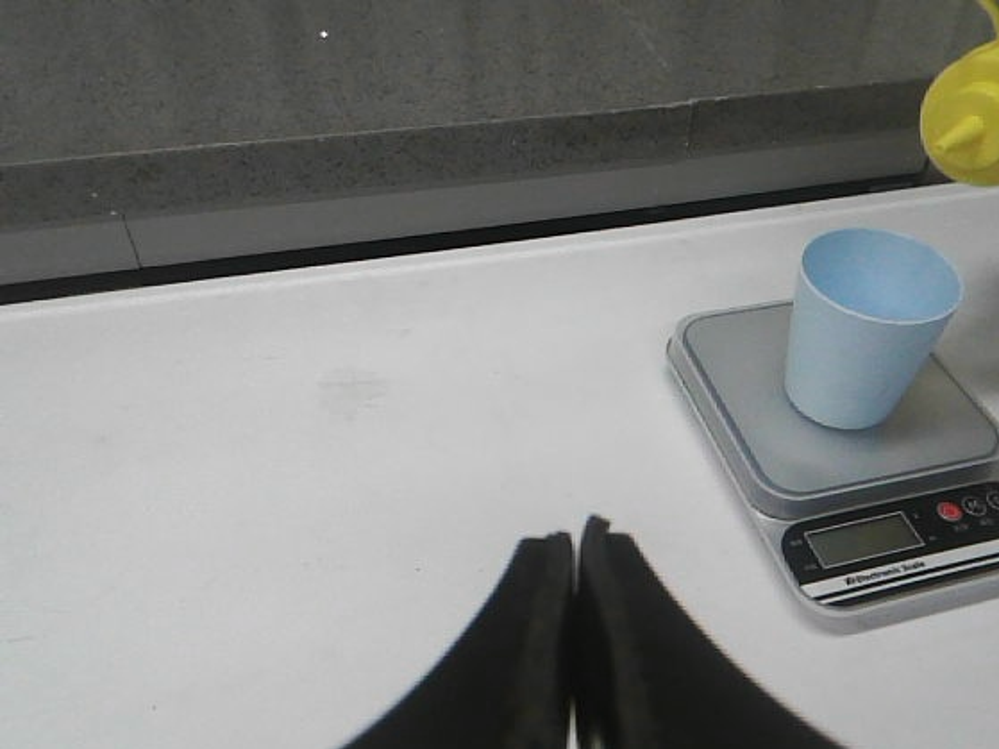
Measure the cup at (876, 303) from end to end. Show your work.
True size ≈ 9.9 cm
Endpoints: (850, 427), (891, 233)
Apparent size = √((891 - 850)² + (427 - 233)²) = 198 px
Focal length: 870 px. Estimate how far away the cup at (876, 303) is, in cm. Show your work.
Distance from the camera = focal length × true size / apparent size = 870 × 9.9 / 198 = 43.5 cm
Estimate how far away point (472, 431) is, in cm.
50.0
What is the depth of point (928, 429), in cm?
46.0
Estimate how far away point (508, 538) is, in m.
0.445
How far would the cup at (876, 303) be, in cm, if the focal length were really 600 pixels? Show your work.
Distance from the camera = focal length × true size / apparent size = 600 × 9.9 / 198 = 30.0 cm
